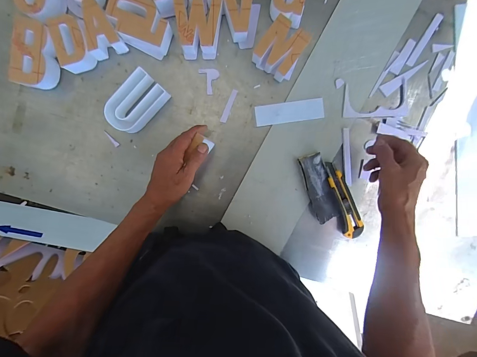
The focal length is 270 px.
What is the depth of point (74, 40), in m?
0.458
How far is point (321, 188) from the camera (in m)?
0.523
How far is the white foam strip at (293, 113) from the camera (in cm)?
52.0
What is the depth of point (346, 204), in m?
0.522
